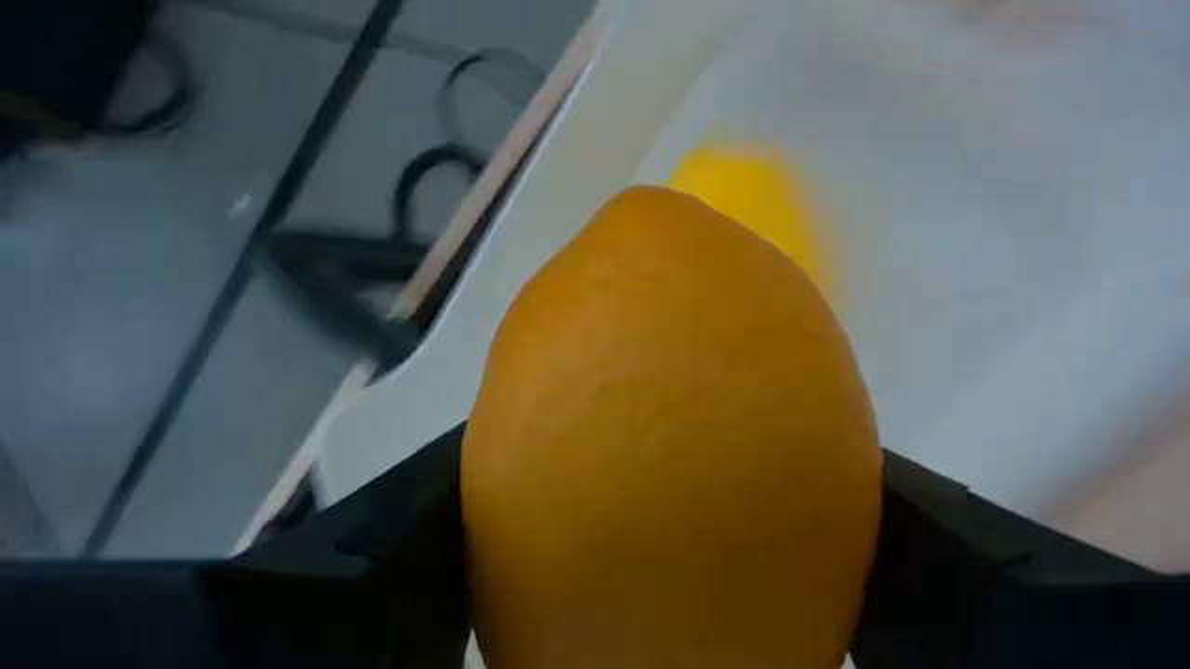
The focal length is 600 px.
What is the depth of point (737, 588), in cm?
6.8
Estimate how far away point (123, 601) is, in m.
0.035
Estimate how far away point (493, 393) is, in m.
0.075
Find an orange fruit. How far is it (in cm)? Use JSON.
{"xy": [670, 428], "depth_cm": 6.7}
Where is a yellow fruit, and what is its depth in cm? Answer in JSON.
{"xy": [744, 196], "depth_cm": 18.6}
